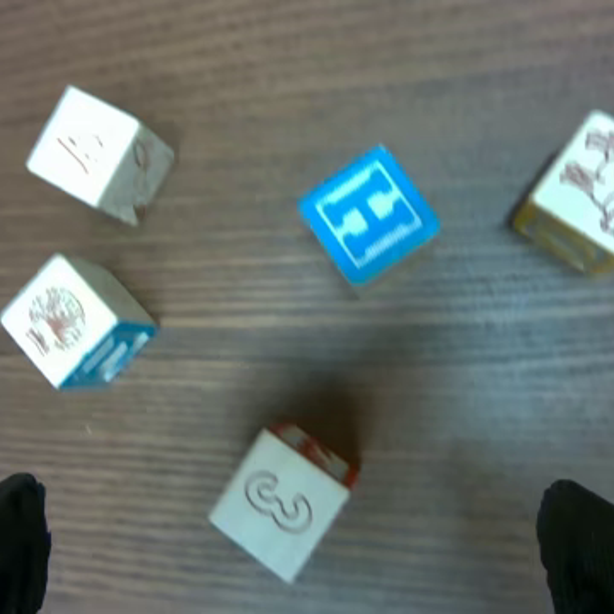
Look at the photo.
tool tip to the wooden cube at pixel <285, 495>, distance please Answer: About 6.2 centimeters.
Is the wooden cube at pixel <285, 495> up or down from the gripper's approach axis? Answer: Down.
